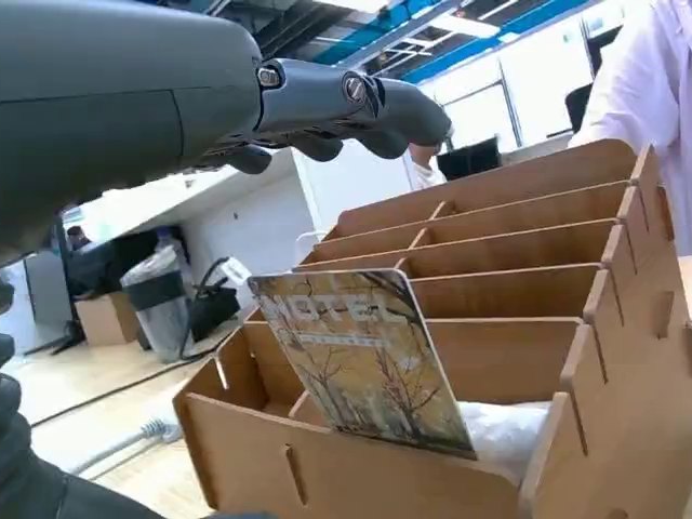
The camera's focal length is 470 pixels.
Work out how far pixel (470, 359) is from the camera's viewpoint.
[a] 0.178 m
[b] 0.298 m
a
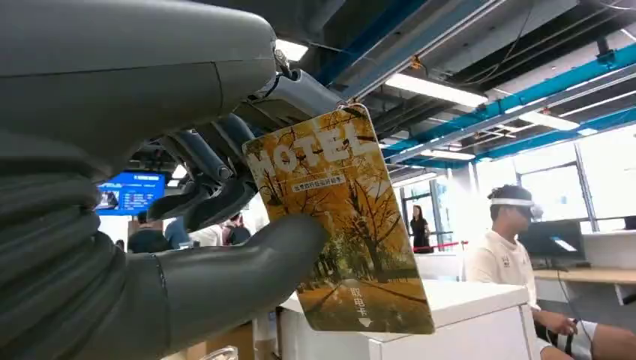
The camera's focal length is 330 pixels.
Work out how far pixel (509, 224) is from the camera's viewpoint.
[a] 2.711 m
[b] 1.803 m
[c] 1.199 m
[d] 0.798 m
b
